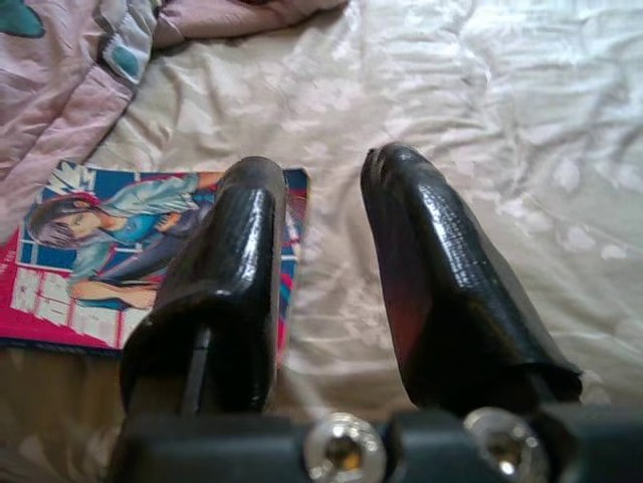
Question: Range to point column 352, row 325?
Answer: 0.255 m.

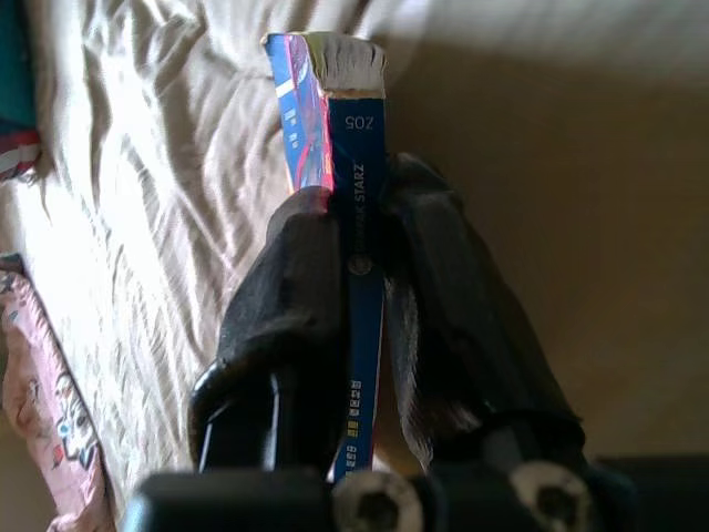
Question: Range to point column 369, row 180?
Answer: 0.081 m.

